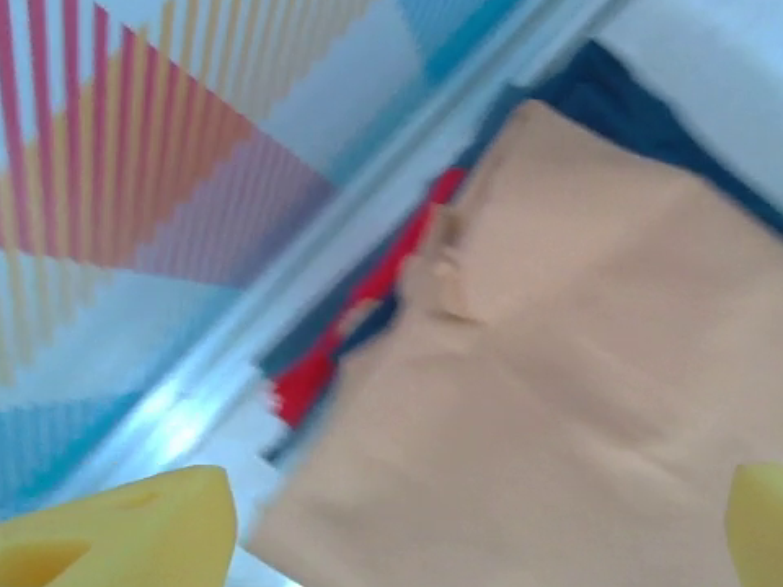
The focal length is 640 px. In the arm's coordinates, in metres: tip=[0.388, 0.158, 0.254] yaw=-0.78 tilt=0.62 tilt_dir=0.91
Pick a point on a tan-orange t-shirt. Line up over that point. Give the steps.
Tan-orange t-shirt: at (614, 403)
Where the gripper would land: (509, 420)
Offset right in the image ≈ 0.037 m
Offset up in the image ≈ 0.005 m
Image right, in the arm's axes = (cos(yaw), sin(yaw)) = (cos(-0.78), sin(-0.78)) = (0.711, -0.703)
Image up, in the arm's axes = (-sin(yaw), cos(yaw)) = (0.703, 0.711)
Move = offset right × image right + offset up × image up = 0.037 × (0.711, -0.703) + 0.005 × (0.703, 0.711) = (0.030, -0.022) m
Goal = tip + move = (0.388, 0.158) + (0.030, -0.022) = (0.418, 0.136) m
Distance to move = √(0.030² + (-0.022)²) = 0.037 m
Lined up before the move (within 0.02 m)? 0.037 ≥ 0.02, so no
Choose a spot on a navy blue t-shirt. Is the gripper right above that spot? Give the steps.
Navy blue t-shirt: at (645, 126)
Where the gripper would land: (509, 420)
Offset right in the image ≈ 0.060 m
Offset up in the image ≈ 0.120 m
Image right, in the arm's axes = (cos(yaw), sin(yaw)) = (cos(-0.78), sin(-0.78)) = (0.711, -0.703)
Image up, in the arm's axes = (-sin(yaw), cos(yaw)) = (0.703, 0.711)
Move = offset right × image right + offset up × image up = 0.060 × (0.711, -0.703) + 0.120 × (0.703, 0.711) = (0.127, 0.043) m
Goal = tip + move = (0.388, 0.158) + (0.127, 0.043) = (0.515, 0.201) m
Distance to move = √(0.127² + 0.043²) = 0.134 m
Lined up (within 0.02 m)? 0.134 ≥ 0.02, so no
